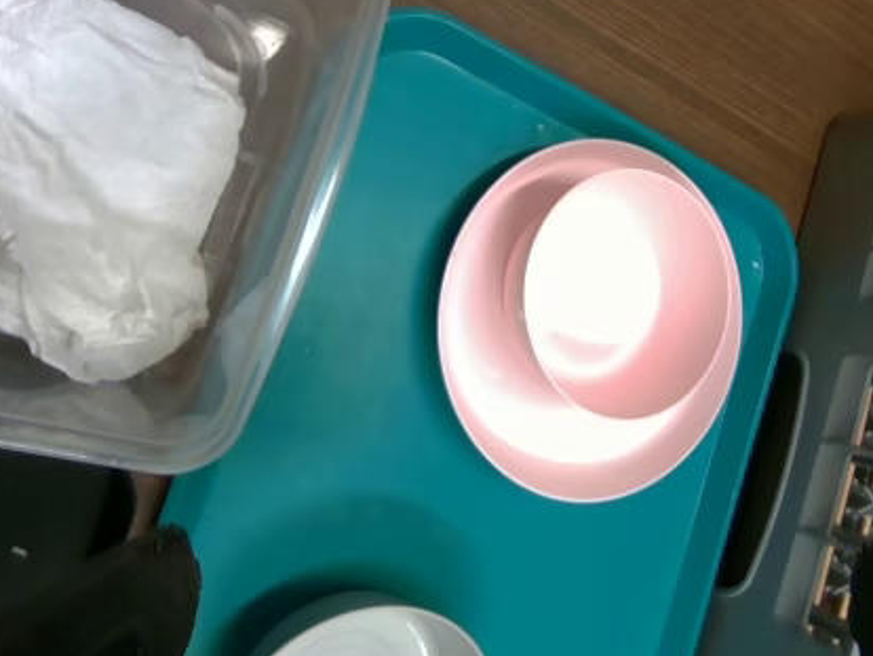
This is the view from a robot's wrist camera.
Query: How far away is the pale pink plate at (583,456) from the hand's fingertips? Give it in inches. Just the number.
Result: 11.2
Query: distance gripper fingertips→the white napkin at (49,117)? Give it in inches. Just the number.
Result: 9.2
